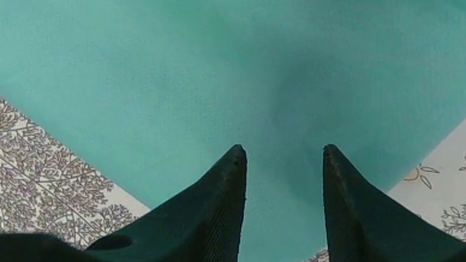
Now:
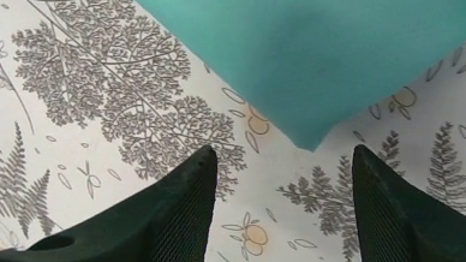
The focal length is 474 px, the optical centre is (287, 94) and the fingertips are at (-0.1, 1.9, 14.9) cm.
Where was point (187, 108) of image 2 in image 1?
[112, 215]
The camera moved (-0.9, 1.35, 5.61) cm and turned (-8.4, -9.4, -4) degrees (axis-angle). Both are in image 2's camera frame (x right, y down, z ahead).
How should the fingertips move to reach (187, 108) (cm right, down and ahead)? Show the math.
Match in image 1: (112, 215)
Lens distortion: small, but there's too little parallax to triangulate reliably
Depth ≈ 18.9 cm
Right of the camera = (x − centre x) × depth / focal length = (187 − 287) × 18.9 / 474 = -4.0 cm
Down from the camera = (y − centre y) × depth / focal length = (108 − 94) × 18.9 / 474 = 0.6 cm
From the fingertips = (right, down, depth) − fingertips = (-4.0, 0.6, 18.9) − (-0.1, 1.9, 14.9) = (-3.9, -1.3, 4.0) cm
Between the fingers? no
